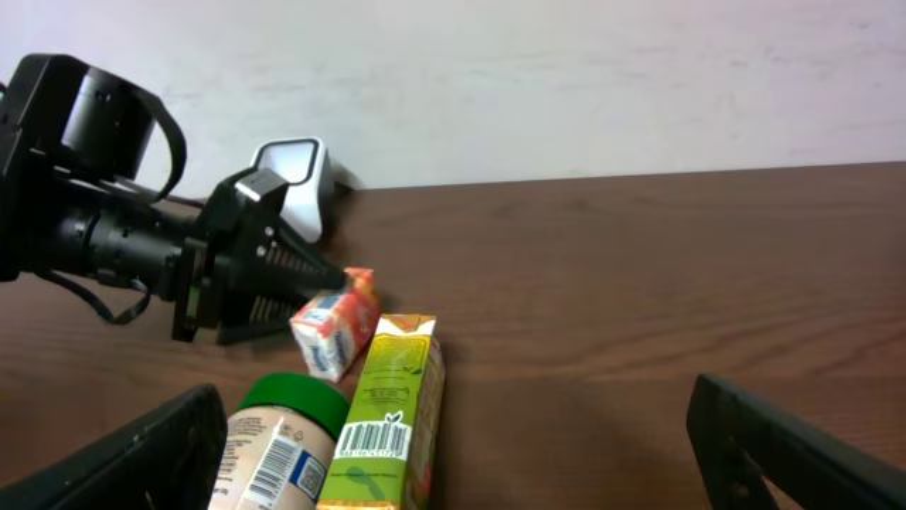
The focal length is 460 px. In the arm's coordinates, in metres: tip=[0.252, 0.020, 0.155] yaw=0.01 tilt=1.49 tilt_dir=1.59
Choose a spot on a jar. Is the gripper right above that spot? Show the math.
Jar: at (278, 442)
Spot straight below the gripper: below the picture
Offset right in the picture ≈ -0.090 m
Offset up in the picture ≈ 0.077 m
Picture right, in the arm's axes = (cos(yaw), sin(yaw)) = (cos(0.01), sin(0.01)) = (1.000, 0.010)
Picture up, in the arm's axes = (-sin(yaw), cos(yaw)) = (-0.010, 1.000)
Move = offset right × picture right + offset up × picture up = -0.090 × (1.000, 0.010) + 0.077 × (-0.010, 1.000) = (-0.091, 0.076) m
New position = tip + move = (0.252, 0.020) + (-0.091, 0.076) = (0.161, 0.096) m
Distance to move = √((-0.091)² + 0.076²) = 0.119 m
Lined up (within 0.02 m)? 0.119 ≥ 0.02, so no
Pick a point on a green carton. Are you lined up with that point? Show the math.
Green carton: at (399, 364)
Spot straight below the gripper: below the picture
Offset right in the picture ≈ -0.039 m
Offset up in the picture ≈ 0.129 m
Picture right, in the arm's axes = (cos(yaw), sin(yaw)) = (cos(0.01), sin(0.01)) = (1.000, 0.010)
Picture up, in the arm's axes = (-sin(yaw), cos(yaw)) = (-0.010, 1.000)
Move = offset right × picture right + offset up × picture up = -0.039 × (1.000, 0.010) + 0.129 × (-0.010, 1.000) = (-0.040, 0.129) m
New position = tip + move = (0.252, 0.020) + (-0.040, 0.129) = (0.212, 0.149) m
Distance to move = √((-0.040)² + 0.129²) = 0.135 m
Lined up (within 0.02 m)? 0.135 ≥ 0.02, so no
